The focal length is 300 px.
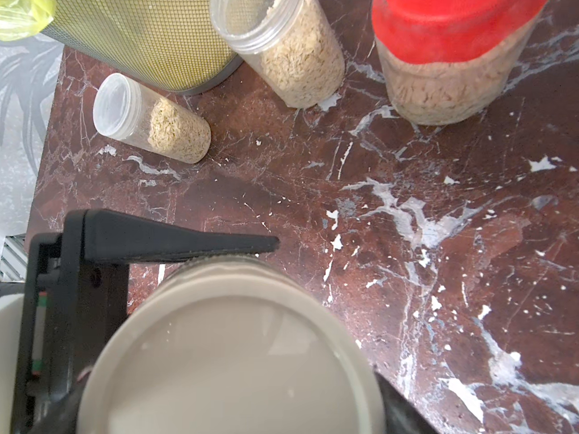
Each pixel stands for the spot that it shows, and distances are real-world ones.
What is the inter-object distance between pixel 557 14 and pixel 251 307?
28.9 cm

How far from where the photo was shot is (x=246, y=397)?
75 millimetres

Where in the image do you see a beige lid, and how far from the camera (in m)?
(228, 374), 0.074 m

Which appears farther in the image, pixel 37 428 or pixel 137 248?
pixel 137 248

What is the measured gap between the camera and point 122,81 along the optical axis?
24.5 centimetres

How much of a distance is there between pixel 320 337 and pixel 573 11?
0.282 metres

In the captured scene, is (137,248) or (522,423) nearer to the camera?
(137,248)

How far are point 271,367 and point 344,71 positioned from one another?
268 millimetres

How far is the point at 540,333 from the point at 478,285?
40 mm

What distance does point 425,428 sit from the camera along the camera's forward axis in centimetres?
7.7

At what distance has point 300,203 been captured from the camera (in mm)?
301

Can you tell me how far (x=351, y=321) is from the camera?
10.89 inches

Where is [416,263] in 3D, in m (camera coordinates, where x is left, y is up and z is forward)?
(-0.095, -0.033, 0.262)

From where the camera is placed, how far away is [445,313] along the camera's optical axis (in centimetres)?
25.3

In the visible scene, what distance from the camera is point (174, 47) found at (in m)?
0.275

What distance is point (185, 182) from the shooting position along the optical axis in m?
0.359

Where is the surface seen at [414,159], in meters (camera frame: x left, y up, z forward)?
(-0.096, 0.043, 0.267)

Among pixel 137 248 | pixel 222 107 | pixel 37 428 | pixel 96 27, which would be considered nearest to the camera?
pixel 37 428
